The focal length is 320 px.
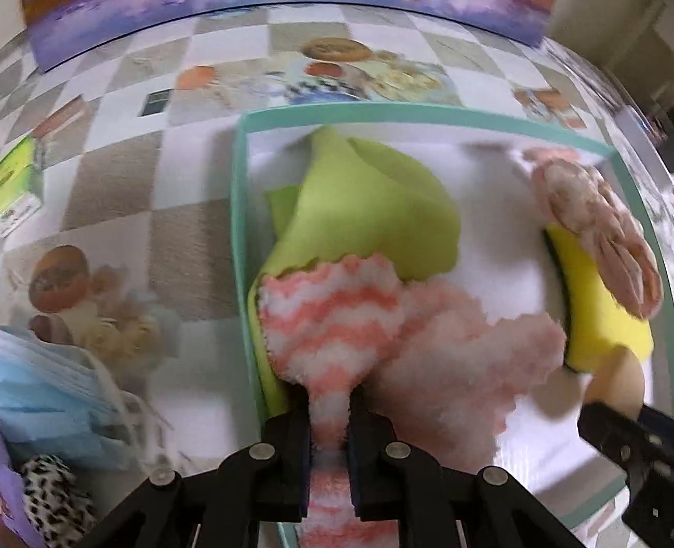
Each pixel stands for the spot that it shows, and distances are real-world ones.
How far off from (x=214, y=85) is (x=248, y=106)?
1.49 inches

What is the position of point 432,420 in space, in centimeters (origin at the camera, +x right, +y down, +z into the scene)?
(3.1, 4.6, 9.2)

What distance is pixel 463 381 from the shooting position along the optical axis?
0.09 metres

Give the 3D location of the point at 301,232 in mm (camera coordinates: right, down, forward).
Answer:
(-12, -15, 109)

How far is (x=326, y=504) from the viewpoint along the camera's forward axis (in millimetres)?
91

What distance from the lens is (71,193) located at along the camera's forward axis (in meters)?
0.15

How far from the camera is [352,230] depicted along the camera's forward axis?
11.4cm

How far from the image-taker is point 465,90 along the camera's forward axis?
0.663 feet

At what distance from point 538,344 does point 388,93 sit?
176mm

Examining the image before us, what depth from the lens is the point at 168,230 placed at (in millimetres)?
145

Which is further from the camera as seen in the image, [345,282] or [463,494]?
[345,282]

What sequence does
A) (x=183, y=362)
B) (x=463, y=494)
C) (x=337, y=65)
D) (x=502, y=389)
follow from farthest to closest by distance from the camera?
(x=337, y=65), (x=183, y=362), (x=502, y=389), (x=463, y=494)

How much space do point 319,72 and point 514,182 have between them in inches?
5.80

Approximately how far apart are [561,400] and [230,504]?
175 millimetres

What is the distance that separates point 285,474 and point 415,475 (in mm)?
32

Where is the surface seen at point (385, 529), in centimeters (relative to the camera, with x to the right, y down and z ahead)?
(1.9, 9.2, 8.9)

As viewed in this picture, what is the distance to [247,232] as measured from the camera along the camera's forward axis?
0.475 feet

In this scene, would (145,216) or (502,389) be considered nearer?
(502,389)

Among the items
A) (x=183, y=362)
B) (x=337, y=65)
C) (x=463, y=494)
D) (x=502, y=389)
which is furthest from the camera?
(x=337, y=65)

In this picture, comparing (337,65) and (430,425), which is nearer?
(430,425)

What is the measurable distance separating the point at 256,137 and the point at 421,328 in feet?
0.41

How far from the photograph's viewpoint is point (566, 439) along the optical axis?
0.429ft

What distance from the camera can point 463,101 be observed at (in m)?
0.20
